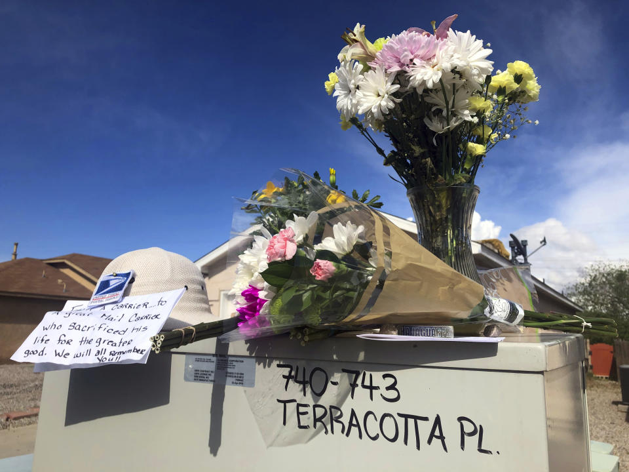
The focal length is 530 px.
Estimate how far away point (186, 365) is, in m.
0.804
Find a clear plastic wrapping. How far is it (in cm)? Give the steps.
Location: (334, 265)
Edge pixels: (232, 240), (485, 303)
Size in the image = √((485 - 232)² + (303 - 240)²) = 261 px
True size ≈ 31.0 cm
Depth = focal length × true size / size in the image = 530 × 31.0 / 261 = 63.0 cm
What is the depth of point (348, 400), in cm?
65.8
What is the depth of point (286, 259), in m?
0.622
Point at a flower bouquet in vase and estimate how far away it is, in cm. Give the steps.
Location: (433, 119)
Edge pixels: (403, 31), (478, 280)
Size in the image = √((478 - 403)² + (280 - 31)²) = 260 px
True size ≈ 39.3 cm
Depth = focal length × true size / size in the image = 530 × 39.3 / 260 = 80.1 cm
